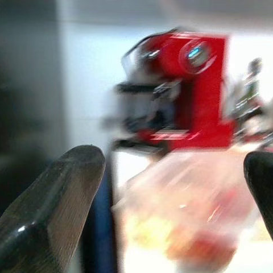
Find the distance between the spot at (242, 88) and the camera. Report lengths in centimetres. 67.3
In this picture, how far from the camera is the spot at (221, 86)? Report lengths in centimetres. 54.9
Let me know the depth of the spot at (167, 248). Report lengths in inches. 9.9
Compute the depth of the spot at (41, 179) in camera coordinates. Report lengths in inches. 2.8
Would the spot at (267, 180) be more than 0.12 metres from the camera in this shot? No
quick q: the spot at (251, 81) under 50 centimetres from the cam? No
